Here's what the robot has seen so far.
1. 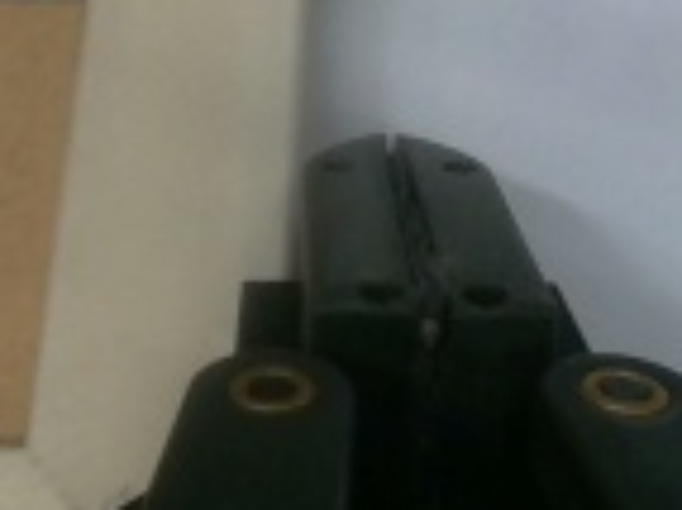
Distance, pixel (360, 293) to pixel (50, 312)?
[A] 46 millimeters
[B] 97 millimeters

[A] 46 millimeters

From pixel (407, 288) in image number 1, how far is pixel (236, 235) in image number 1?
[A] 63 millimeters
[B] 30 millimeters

[B] 30 millimeters

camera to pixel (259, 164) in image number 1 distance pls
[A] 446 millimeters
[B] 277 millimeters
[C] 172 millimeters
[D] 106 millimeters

[D] 106 millimeters

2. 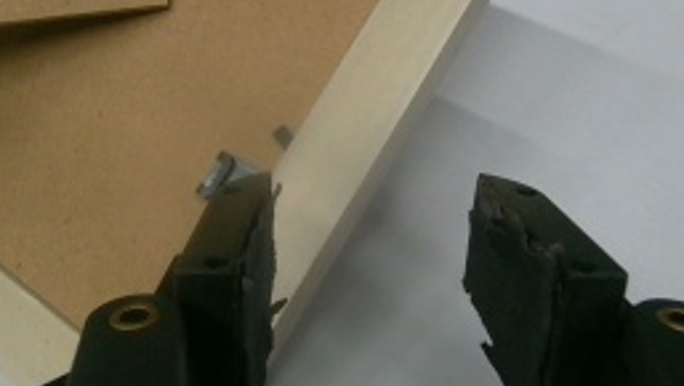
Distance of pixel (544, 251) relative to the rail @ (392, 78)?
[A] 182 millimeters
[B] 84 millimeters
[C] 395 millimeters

[B] 84 millimeters

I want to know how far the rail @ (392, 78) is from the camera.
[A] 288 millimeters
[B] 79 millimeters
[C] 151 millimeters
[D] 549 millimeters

[C] 151 millimeters

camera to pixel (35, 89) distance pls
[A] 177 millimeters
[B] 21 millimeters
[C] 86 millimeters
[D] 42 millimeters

[A] 177 millimeters

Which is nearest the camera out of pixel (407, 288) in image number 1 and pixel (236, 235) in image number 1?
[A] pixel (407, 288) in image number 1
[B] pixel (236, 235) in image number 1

[A] pixel (407, 288) in image number 1

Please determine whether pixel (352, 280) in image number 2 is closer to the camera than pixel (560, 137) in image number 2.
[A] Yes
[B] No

[A] Yes

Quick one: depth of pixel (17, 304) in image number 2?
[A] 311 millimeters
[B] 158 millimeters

[B] 158 millimeters

